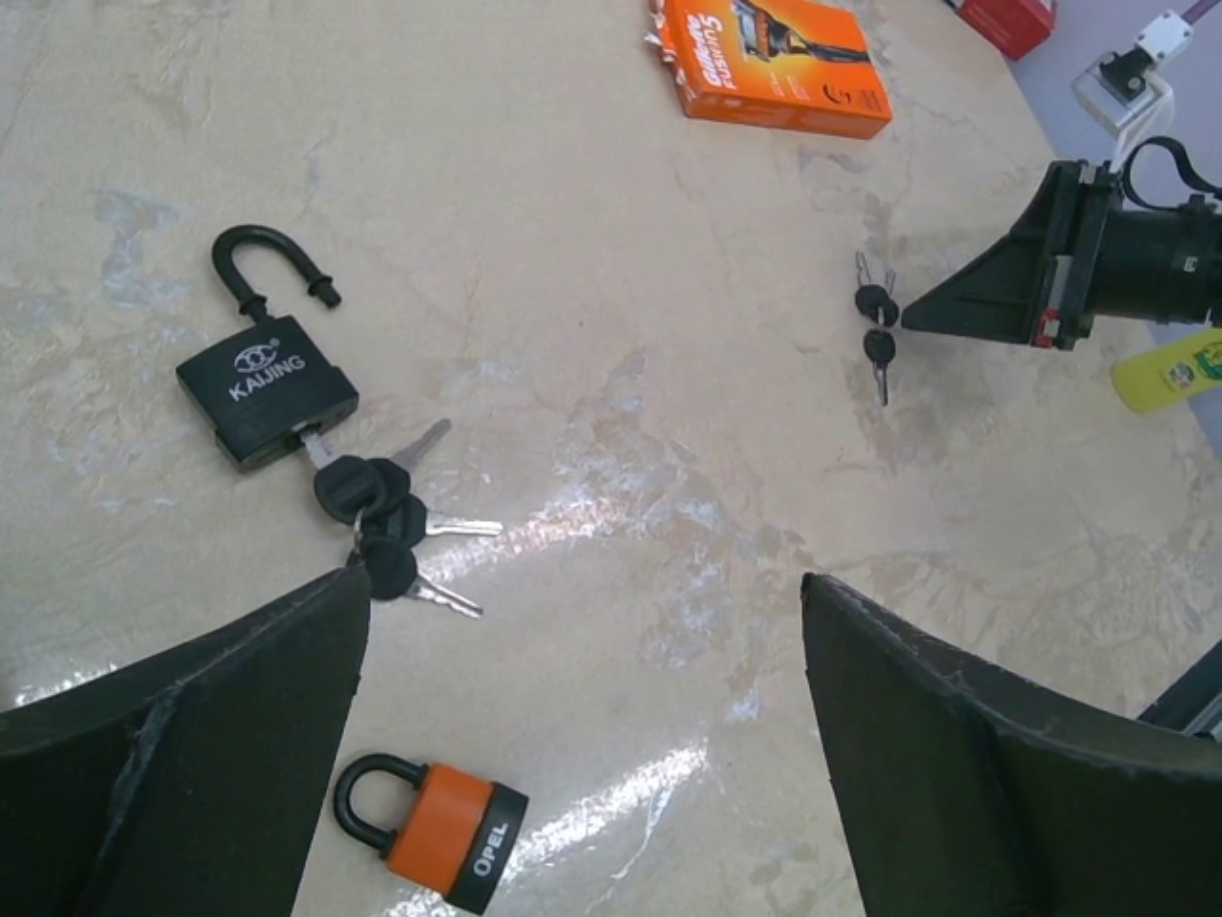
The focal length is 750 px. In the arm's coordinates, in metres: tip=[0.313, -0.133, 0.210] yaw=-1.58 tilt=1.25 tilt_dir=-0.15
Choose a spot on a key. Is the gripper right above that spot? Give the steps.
Key: at (388, 558)
Where the gripper would land: (419, 678)
Offset right in the picture ~ -0.019 m
Offset up in the picture ~ 0.048 m
Picture right, in the arm's axes = (cos(yaw), sin(yaw)) = (cos(-1.58), sin(-1.58)) = (-0.009, -1.000)
Picture up, in the arm's axes = (-sin(yaw), cos(yaw)) = (1.000, -0.009)
Move = offset right * picture right + offset up * picture up = -0.019 * (-0.009, -1.000) + 0.048 * (1.000, -0.009) = (0.048, 0.019) m
New position = tip + move = (0.313, -0.133) + (0.048, 0.019) = (0.361, -0.114) m
Length of the move = sqrt(0.048**2 + 0.019**2) = 0.052 m
Lined up (within 0.02 m)? 0.052 >= 0.02, so no
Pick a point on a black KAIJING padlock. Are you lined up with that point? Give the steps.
Black KAIJING padlock: at (264, 386)
Where the gripper would land: (419, 678)
Offset right in the picture ~ -0.077 m
Offset up in the picture ~ 0.108 m
Picture right, in the arm's axes = (cos(yaw), sin(yaw)) = (cos(-1.58), sin(-1.58)) = (-0.009, -1.000)
Picture up, in the arm's axes = (-sin(yaw), cos(yaw)) = (1.000, -0.009)
Move = offset right * picture right + offset up * picture up = -0.077 * (-0.009, -1.000) + 0.108 * (1.000, -0.009) = (0.109, 0.076) m
New position = tip + move = (0.313, -0.133) + (0.109, 0.076) = (0.422, -0.057) m
Length of the move = sqrt(0.109**2 + 0.076**2) = 0.133 m
Lined up (within 0.02 m)? 0.133 >= 0.02, so no
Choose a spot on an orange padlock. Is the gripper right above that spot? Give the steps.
Orange padlock: at (455, 839)
Where the gripper would land: (419, 678)
Offset right in the picture ~ 0.016 m
Offset up in the picture ~ -0.061 m
Picture right, in the arm's axes = (cos(yaw), sin(yaw)) = (cos(-1.58), sin(-1.58)) = (-0.009, -1.000)
Picture up, in the arm's axes = (-sin(yaw), cos(yaw)) = (1.000, -0.009)
Move = offset right * picture right + offset up * picture up = 0.016 * (-0.009, -1.000) + (-0.061) * (1.000, -0.009) = (-0.061, -0.015) m
New position = tip + move = (0.313, -0.133) + (-0.061, -0.015) = (0.252, -0.148) m
Length of the move = sqrt((-0.061)**2 + (-0.015)**2) = 0.063 m
Lined up (within 0.02 m)? 0.063 >= 0.02, so no
